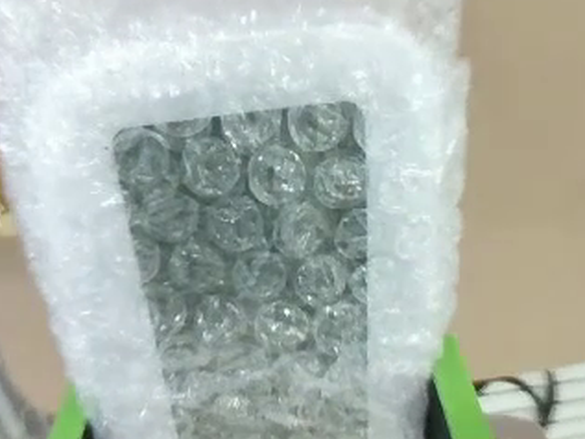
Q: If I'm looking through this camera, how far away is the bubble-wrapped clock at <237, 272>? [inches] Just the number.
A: 4.4
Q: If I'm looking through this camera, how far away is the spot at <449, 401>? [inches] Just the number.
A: 4.8
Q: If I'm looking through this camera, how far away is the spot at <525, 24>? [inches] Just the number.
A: 15.5
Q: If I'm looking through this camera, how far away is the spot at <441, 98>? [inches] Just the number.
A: 4.1
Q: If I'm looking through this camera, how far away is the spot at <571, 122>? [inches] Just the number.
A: 16.5
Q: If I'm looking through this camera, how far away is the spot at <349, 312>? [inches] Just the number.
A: 4.6
